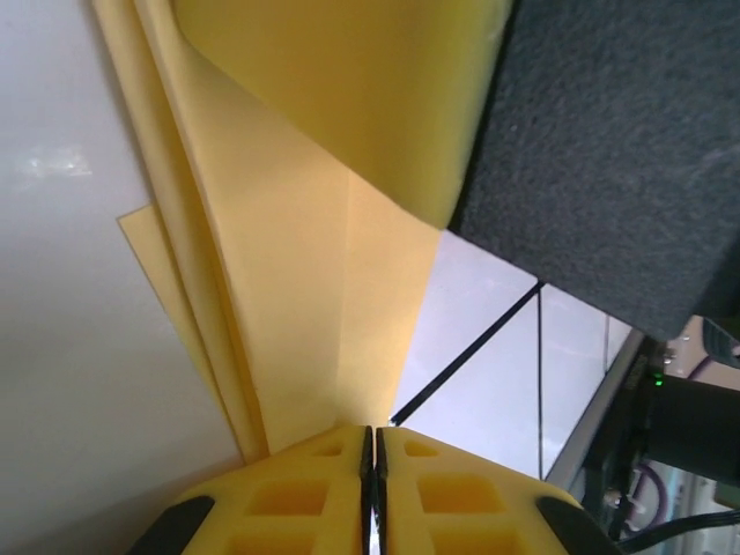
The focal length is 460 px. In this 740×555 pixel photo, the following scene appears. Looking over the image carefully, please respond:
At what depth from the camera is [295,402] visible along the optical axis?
0.08 m

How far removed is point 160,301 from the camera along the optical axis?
0.209 ft

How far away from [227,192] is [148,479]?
0.143 ft

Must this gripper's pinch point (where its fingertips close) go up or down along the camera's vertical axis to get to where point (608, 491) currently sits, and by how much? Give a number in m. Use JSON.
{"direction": "down", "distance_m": 0.097}

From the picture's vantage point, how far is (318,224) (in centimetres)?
8.2

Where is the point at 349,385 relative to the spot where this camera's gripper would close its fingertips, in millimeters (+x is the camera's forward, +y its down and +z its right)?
(1, -12, -5)

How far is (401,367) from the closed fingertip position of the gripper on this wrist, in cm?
2.2

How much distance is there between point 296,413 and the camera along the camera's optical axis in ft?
0.28

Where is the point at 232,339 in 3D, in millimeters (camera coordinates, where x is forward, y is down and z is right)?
(74, 10, -22)

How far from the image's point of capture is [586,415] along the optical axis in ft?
0.84

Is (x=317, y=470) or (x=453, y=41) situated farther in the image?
(x=317, y=470)

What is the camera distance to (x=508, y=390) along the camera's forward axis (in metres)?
0.16

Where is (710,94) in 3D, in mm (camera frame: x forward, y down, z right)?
(38, -16, 29)

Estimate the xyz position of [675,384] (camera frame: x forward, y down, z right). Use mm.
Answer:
(314, 72, 213)

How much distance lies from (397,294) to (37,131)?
0.07 metres

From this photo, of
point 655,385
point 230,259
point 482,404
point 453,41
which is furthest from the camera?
point 655,385

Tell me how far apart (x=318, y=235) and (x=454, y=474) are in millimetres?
46

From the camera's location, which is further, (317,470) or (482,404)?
(482,404)

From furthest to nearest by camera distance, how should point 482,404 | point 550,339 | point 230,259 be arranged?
point 550,339 → point 482,404 → point 230,259

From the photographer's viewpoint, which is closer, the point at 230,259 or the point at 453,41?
the point at 453,41

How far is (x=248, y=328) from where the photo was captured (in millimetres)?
74

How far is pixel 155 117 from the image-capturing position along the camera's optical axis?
0.196 feet

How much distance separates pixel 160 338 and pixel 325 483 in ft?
0.11

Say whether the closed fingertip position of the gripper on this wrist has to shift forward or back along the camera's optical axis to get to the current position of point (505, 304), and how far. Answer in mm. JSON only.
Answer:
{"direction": "forward", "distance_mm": 57}

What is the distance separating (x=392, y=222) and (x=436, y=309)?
0.03 metres

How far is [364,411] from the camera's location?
10.0cm
